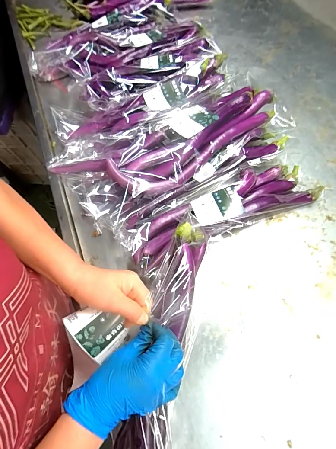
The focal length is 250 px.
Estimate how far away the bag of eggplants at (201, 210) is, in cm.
45.6
